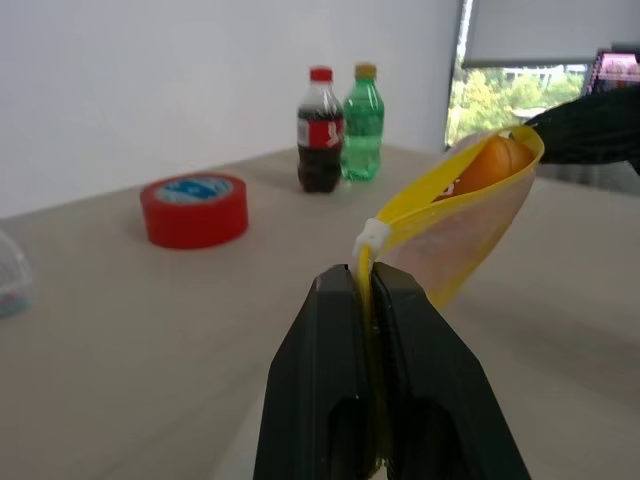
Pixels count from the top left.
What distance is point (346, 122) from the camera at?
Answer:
about 54.0cm
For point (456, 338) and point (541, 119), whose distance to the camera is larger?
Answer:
point (541, 119)
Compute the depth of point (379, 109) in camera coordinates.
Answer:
about 53.4cm
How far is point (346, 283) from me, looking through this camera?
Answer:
about 7.9cm
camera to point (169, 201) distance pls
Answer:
about 39.7cm
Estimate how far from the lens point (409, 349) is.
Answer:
about 6.3cm
